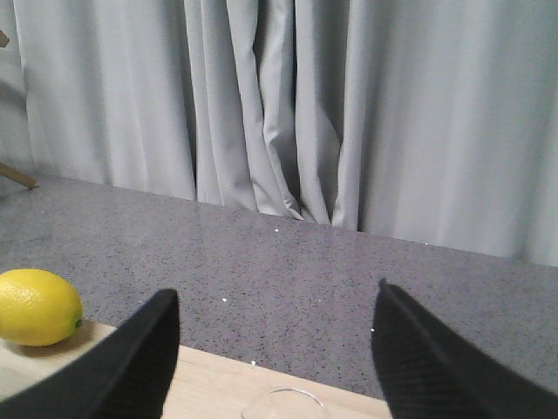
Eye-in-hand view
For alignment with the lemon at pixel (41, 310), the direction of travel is left.
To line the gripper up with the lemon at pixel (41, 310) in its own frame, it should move 7.7 in left and 5.5 in down.
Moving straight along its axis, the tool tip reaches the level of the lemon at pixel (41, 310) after 8.1 in.
